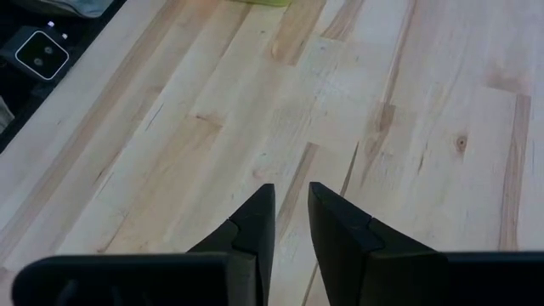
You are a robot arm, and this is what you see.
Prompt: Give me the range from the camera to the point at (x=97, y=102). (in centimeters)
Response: About 32.0 cm

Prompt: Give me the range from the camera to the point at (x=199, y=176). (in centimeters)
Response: About 26.3 cm

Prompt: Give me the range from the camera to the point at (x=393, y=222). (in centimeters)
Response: About 22.3 cm

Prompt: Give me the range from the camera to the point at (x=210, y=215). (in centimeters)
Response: About 24.6 cm

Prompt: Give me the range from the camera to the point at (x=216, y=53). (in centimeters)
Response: About 32.4 cm

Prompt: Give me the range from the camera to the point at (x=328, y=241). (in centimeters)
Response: About 8.1 cm

